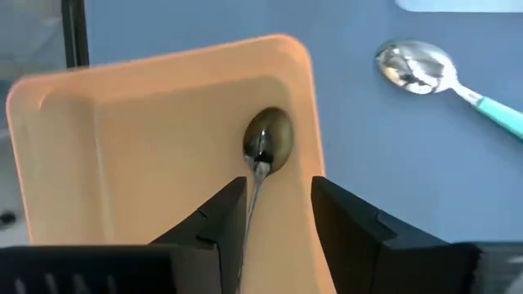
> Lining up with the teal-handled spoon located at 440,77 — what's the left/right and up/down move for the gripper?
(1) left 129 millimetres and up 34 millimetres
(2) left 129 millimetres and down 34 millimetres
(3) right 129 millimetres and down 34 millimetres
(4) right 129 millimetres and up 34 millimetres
(4)
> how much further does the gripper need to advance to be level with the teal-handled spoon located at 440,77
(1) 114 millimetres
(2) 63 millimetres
(1)
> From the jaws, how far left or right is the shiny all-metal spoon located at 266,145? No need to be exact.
left 6 millimetres
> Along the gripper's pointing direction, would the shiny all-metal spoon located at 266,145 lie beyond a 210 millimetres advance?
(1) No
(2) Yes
(1)
